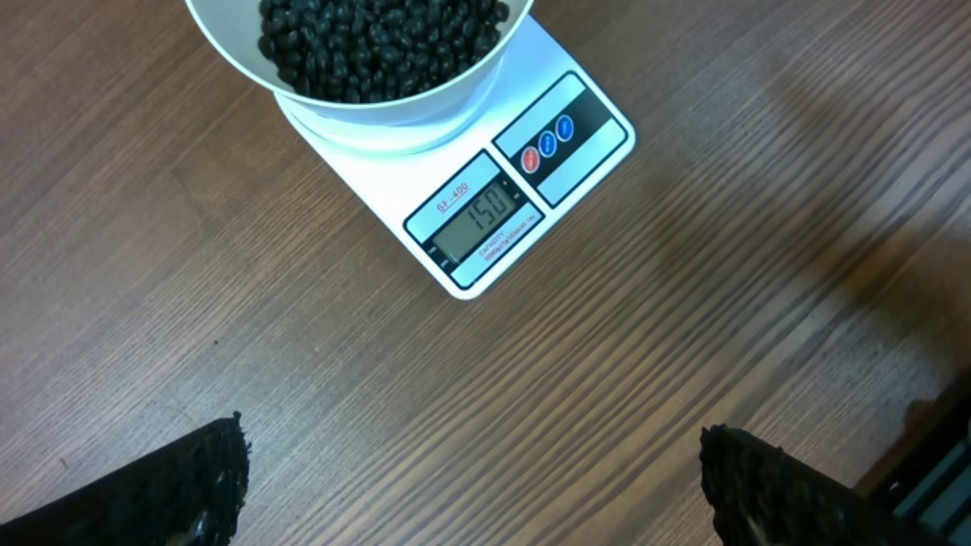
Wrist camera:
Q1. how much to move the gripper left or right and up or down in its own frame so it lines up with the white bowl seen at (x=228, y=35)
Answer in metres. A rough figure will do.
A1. 0.12 metres to the left, 0.07 metres up

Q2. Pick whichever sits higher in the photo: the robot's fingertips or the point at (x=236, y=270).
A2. The point at (x=236, y=270)

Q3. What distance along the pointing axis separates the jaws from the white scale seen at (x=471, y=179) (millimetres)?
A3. About 217 millimetres

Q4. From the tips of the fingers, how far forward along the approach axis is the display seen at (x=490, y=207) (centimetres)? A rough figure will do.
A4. About 21 centimetres

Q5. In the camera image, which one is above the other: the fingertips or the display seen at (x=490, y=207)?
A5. The display seen at (x=490, y=207)

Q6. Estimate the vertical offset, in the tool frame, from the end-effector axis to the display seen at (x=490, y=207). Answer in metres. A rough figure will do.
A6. 0.02 metres down

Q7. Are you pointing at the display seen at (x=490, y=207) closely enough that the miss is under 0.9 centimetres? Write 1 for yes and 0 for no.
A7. 0

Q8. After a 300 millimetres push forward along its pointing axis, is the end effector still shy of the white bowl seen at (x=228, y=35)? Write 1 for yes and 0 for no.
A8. 0

